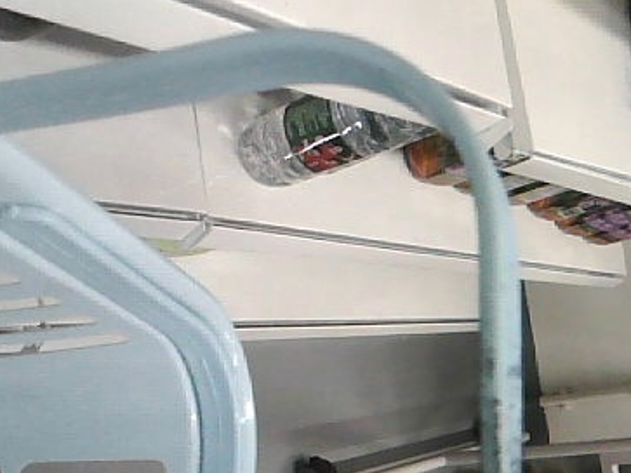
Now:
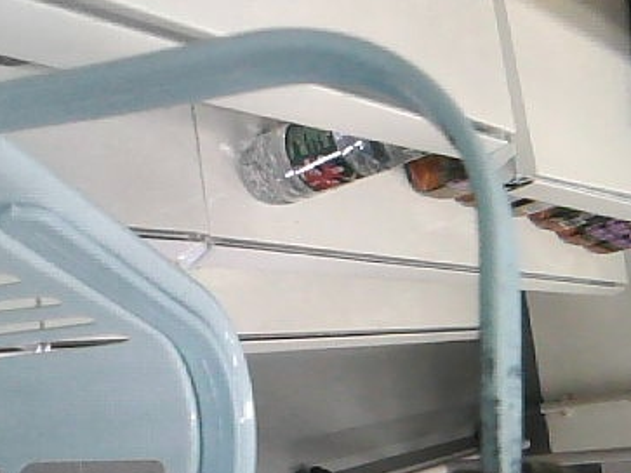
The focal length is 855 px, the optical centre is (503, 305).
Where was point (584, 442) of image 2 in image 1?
[583, 434]
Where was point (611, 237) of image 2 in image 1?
[609, 227]
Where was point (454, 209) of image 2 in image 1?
[453, 196]
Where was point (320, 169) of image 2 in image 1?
[319, 150]
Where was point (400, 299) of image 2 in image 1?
[399, 290]
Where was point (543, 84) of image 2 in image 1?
[540, 61]
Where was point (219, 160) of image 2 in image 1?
[218, 141]
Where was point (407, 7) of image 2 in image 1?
out of view
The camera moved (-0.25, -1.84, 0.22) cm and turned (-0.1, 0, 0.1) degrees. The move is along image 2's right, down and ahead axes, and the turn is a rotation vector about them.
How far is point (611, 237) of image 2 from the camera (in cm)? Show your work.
Match in image 1: (609, 227)
Lens distortion: small
With the camera's turn undone = (609, 227) rotated by (0.1, 0, -0.1) degrees = (609, 225)
Shift in y = 225 - 237 = -12 px
Pixels from centre = 225 - 305 = -80 px
Depth = (focal length * move down - pixels from centre * move ahead) / shift = (855 * (-1.84) - (-80) * 0.22) / (-12) = (-1573.2 - (-17.6)) / (-12) = -1555.6 / (-12) = 129.6 cm
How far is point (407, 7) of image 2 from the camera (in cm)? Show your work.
Match in image 1: out of view, so can't triangulate
Estimated depth ~ 50.3 cm
